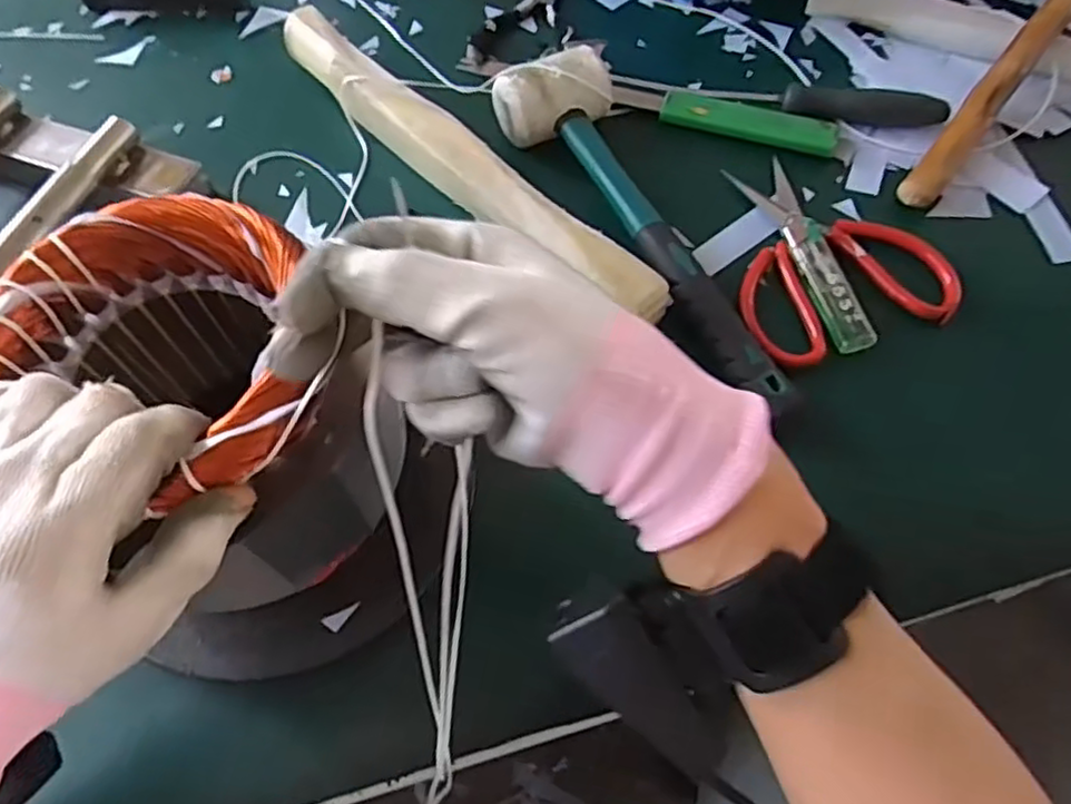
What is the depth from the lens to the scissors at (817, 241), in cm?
44.3
